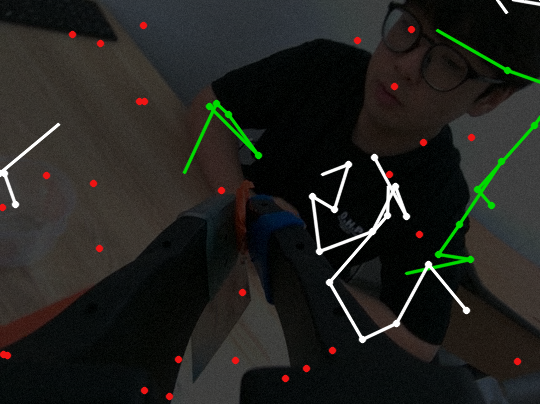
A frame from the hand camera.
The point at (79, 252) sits 39 centimetres from the camera.
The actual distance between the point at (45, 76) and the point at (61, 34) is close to 14 centimetres.
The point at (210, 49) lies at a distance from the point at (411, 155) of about 60 centimetres.
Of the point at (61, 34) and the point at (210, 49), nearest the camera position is the point at (61, 34).
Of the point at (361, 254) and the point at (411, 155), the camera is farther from the point at (361, 254).
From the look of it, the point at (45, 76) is 53 centimetres from the camera.
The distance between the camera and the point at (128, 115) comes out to 59 centimetres.
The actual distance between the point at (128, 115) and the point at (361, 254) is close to 50 centimetres.
